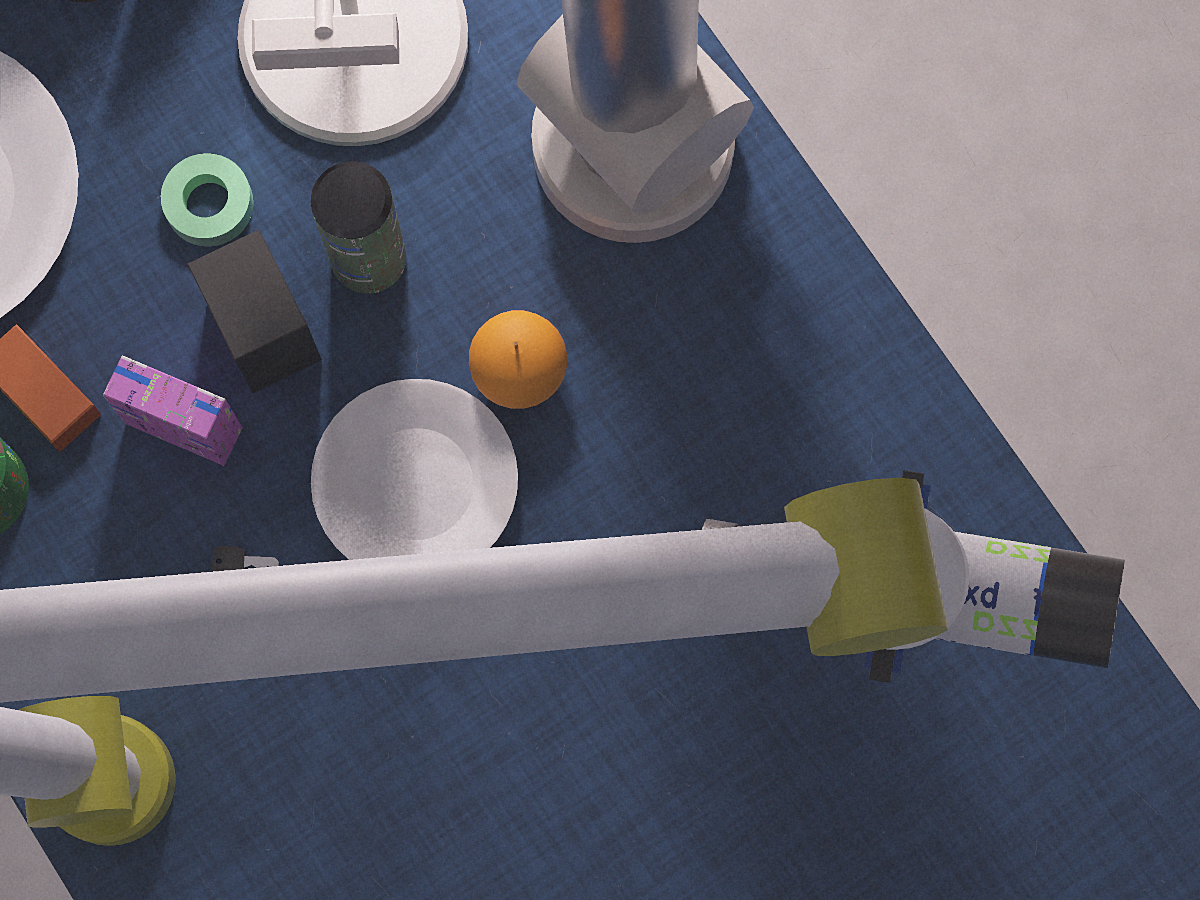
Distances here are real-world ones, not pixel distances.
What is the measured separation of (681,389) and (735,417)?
0.139ft

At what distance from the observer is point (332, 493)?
1.71 metres

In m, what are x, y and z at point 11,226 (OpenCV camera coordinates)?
(-0.413, -0.157, 1.762)

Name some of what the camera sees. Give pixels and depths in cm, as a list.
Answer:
- key [238, 559]: 171.0 cm
- block [42, 390]: 171.0 cm

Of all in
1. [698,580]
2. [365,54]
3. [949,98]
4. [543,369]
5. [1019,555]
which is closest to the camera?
[698,580]

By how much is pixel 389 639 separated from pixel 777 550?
7.15 inches

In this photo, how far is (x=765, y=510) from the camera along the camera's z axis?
5.648 feet

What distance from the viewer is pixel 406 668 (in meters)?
1.70

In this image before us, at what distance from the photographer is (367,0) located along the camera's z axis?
5.860ft

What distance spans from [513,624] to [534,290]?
665mm

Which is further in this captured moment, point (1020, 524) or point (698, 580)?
point (1020, 524)

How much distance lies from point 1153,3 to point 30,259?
4.884 feet

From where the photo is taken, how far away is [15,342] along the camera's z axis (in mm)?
1718

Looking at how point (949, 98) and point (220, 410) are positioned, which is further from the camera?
point (949, 98)

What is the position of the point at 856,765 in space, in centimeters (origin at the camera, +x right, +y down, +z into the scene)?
(17.2, 21.2, 168.2)

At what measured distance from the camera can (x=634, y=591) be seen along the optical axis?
3.699ft

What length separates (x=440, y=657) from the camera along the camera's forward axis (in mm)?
1125

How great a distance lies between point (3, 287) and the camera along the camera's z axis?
1740mm
